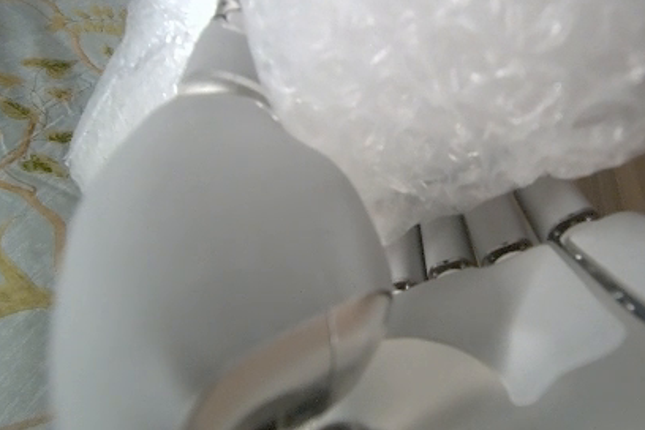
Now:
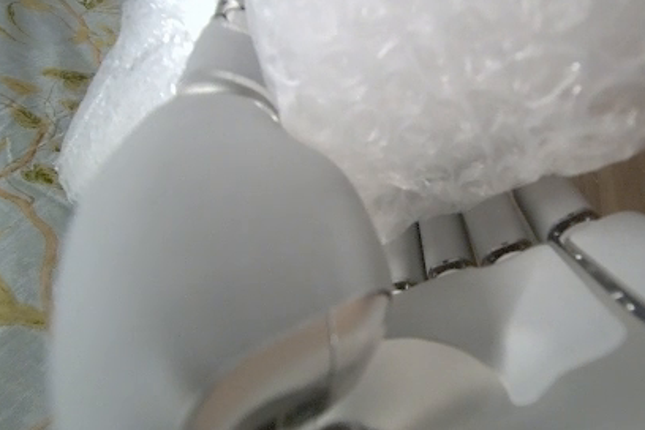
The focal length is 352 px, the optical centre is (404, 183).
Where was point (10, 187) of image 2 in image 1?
[10, 178]
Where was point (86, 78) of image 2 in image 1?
[68, 66]
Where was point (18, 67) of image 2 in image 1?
out of view
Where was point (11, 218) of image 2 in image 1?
[17, 208]
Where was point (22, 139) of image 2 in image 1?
[14, 131]
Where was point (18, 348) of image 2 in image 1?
[44, 329]
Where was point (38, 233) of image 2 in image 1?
[46, 220]
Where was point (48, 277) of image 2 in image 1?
[62, 261]
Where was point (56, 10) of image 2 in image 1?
out of view
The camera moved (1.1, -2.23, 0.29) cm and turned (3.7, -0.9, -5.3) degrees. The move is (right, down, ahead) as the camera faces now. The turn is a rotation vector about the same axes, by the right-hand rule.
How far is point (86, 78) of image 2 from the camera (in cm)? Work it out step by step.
In image 1: (68, 66)
Lens distortion: small, but non-square pixels can throw off triangulation
Estimated depth ≈ 50.4 cm
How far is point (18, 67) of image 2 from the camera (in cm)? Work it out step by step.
In image 1: out of view, so can't triangulate
Estimated depth ≈ 45.8 cm
